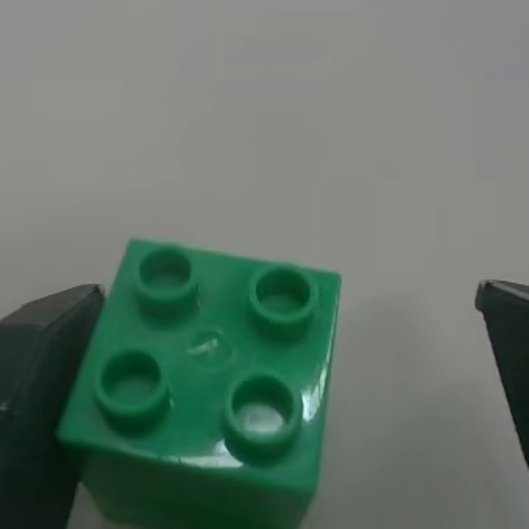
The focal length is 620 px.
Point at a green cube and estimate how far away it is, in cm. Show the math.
Pixel: (211, 387)
Edge pixels: (89, 349), (321, 440)
Size in pixels = sqrt((321 - 89)^2 + (440 - 349)^2) = 249 px
Real size: about 3.2 cm
Depth = focal length * real size / size in pixels = 620 * 3.2 / 249 = 8.0 cm
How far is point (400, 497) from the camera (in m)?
0.086
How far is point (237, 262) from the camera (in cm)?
8.8
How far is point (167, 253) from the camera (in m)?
0.088
